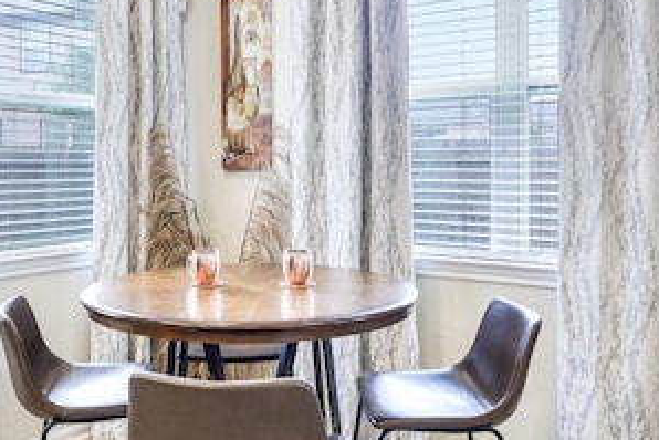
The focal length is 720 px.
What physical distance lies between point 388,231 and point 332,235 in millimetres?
241

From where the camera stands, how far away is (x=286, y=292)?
2.10 metres

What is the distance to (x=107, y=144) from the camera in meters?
3.16

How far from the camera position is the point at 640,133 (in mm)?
2518

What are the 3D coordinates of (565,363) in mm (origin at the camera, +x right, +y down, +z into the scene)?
(827, 511, 2711)

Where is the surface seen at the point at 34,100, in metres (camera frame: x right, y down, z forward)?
(-1.30, -0.53, 3.04)

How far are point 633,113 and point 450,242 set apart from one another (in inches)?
34.0

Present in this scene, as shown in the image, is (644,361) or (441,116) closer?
(644,361)

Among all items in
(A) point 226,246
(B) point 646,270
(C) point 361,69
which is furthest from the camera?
(A) point 226,246

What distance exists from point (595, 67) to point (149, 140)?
1.89 metres

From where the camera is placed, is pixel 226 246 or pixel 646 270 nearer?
pixel 646 270

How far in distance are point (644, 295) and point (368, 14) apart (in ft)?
4.85

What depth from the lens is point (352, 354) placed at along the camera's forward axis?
121 inches

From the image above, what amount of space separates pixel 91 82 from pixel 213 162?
737 mm

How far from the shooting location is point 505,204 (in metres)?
2.97

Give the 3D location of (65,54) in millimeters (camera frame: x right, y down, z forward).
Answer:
(-1211, -760, 3182)

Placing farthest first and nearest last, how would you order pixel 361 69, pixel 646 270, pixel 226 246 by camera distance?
pixel 226 246 → pixel 361 69 → pixel 646 270

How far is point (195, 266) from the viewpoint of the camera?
217cm

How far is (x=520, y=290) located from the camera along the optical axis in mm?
2916

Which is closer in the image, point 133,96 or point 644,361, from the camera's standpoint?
point 644,361

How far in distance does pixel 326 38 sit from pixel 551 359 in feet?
5.12

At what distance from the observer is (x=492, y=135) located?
2988mm

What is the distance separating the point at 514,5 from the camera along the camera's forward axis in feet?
9.59
